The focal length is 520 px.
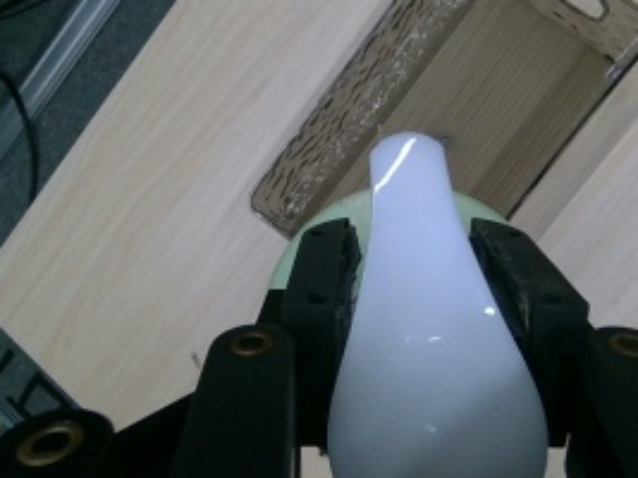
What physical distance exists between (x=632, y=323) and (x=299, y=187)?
0.288m

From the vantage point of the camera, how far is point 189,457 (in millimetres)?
55

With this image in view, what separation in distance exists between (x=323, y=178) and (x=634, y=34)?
25.4cm

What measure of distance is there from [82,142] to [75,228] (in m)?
0.081

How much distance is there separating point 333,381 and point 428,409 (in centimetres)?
1.6

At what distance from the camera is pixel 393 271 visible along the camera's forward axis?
9.3 cm

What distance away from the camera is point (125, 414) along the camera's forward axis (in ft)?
1.615

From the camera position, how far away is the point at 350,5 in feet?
1.450

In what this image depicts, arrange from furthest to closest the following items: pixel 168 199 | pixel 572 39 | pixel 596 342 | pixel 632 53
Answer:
1. pixel 168 199
2. pixel 572 39
3. pixel 632 53
4. pixel 596 342

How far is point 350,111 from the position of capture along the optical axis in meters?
0.429

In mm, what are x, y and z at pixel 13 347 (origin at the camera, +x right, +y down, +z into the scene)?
(-715, 256, 1283)

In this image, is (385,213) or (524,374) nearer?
(524,374)

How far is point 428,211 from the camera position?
0.356 feet

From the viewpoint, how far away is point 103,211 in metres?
0.499

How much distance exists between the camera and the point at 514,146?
0.404m

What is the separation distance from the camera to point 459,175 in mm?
415

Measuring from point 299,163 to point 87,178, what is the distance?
8.63 inches

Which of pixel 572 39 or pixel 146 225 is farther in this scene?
pixel 146 225

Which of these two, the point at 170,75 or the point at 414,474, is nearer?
the point at 414,474

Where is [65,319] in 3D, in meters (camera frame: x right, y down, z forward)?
(-0.236, 0.075, 0.509)

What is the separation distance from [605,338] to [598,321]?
366 millimetres

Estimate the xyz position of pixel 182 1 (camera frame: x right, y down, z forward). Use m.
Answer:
(-0.123, -0.216, 0.482)

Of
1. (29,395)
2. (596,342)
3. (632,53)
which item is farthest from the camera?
(29,395)
